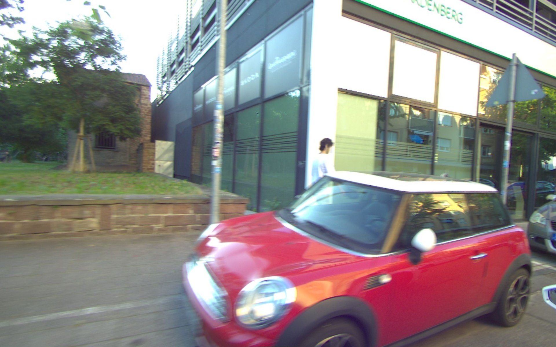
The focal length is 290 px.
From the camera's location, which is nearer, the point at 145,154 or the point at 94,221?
the point at 94,221

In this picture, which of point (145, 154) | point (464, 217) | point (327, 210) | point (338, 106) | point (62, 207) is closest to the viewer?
point (464, 217)

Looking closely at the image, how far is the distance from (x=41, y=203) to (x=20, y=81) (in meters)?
11.1

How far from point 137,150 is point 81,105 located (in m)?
5.31

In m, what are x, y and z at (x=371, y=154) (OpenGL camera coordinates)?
(7.82, 1.75, -24.34)

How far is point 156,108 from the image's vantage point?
22.8m

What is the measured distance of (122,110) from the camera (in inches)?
564

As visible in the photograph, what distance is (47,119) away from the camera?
37.9 feet

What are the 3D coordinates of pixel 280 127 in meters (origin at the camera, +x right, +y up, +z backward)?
(0.02, 2.79, -17.37)

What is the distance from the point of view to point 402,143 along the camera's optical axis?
27957 mm

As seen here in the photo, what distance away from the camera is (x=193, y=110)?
12.8m

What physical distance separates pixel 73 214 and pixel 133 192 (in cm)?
124

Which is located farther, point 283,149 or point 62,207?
point 283,149

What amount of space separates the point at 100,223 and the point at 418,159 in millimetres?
29088

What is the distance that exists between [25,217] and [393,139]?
28180mm

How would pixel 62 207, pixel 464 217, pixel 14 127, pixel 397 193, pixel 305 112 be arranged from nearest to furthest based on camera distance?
pixel 397 193 < pixel 464 217 < pixel 62 207 < pixel 305 112 < pixel 14 127

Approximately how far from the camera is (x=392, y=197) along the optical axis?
2336mm

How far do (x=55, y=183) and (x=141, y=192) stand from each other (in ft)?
10.6

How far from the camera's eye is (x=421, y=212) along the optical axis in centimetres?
236

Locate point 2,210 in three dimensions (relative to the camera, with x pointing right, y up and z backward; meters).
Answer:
(-3.99, -0.48, -4.09)

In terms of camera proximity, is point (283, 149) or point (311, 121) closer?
point (311, 121)

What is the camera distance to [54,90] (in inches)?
479

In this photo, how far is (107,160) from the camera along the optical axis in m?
17.5
